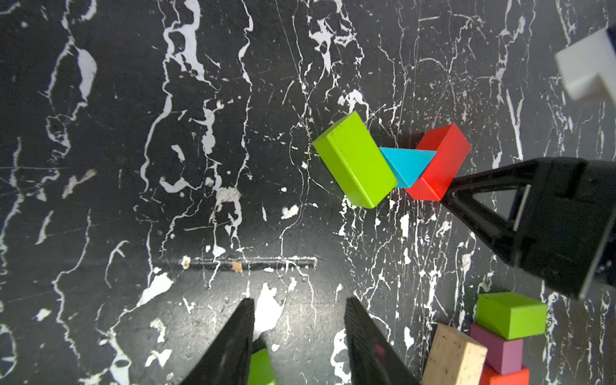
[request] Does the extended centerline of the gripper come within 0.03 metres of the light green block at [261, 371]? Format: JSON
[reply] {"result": false}
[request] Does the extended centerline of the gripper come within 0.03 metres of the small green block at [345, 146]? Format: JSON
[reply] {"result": false}
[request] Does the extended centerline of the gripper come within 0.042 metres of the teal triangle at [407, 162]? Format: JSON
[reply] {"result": false}
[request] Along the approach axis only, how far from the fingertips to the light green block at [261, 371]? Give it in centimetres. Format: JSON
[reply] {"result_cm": 1.2}
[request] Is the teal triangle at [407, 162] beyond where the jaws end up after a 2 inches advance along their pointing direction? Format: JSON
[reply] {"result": true}
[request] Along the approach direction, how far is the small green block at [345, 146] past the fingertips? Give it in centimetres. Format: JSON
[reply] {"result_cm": 8.0}
